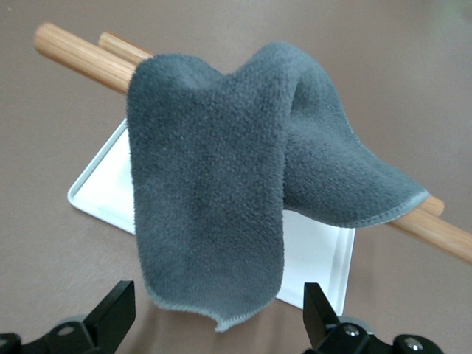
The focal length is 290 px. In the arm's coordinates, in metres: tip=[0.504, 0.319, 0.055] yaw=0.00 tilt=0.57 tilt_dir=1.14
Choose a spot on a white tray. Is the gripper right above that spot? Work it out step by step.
White tray: at (318, 248)
Spot straight below the gripper: (220, 288)
Gap right in the image ≈ 0.102 m
Gap up in the image ≈ 0.038 m
Image right, in the arm's axes = (cos(yaw), sin(yaw)) = (cos(0.00), sin(0.00)) = (1.000, 0.000)
Image up, in the arm's axes = (-sin(yaw), cos(yaw)) = (0.000, 1.000)
Move = gap right · image right + gap up · image up = 0.102 · (1.000, 0.000) + 0.038 · (0.000, 1.000) = (0.102, 0.038) m
New position = tip + move = (0.504, 0.319) + (0.102, 0.038) = (0.606, 0.357) m
Distance to move = √(0.102² + 0.038²) = 0.109 m
Lined up (within 0.02 m)? 0.109 ≥ 0.02, so no
